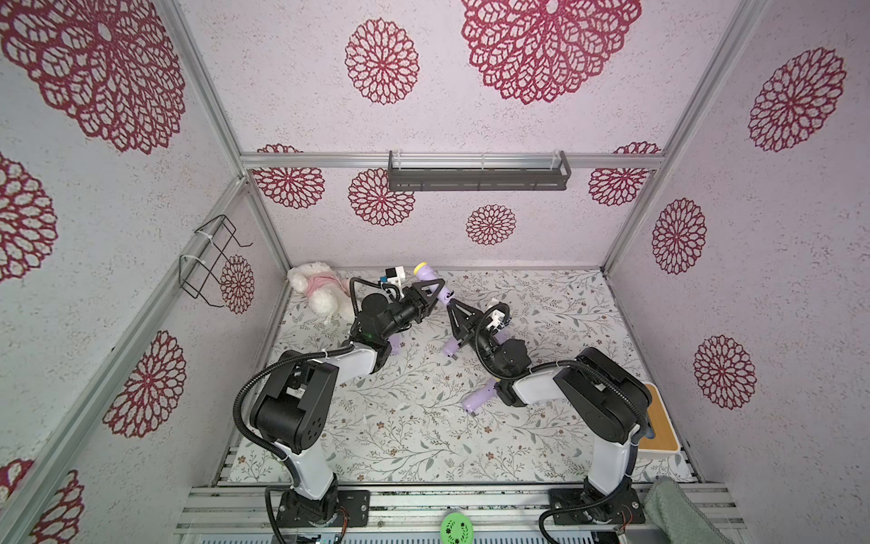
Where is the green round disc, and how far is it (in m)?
(456, 527), 0.692 m
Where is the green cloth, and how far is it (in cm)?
(682, 522), 71.3 cm
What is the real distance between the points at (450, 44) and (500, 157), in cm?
29.2
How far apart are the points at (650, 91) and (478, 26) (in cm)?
45.4
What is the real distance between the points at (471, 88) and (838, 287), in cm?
80.8
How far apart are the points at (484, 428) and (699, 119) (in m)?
0.95
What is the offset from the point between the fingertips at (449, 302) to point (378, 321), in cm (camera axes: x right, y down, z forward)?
-15.2, 3.9, -12.0
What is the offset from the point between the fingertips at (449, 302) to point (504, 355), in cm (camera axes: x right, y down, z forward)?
10.7, 10.9, -12.7
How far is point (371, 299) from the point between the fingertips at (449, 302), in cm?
20.3
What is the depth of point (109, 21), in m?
0.58
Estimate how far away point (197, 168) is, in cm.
79.6
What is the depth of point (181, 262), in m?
0.73
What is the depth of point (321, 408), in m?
0.50
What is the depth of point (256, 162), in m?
0.93
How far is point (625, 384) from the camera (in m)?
0.54
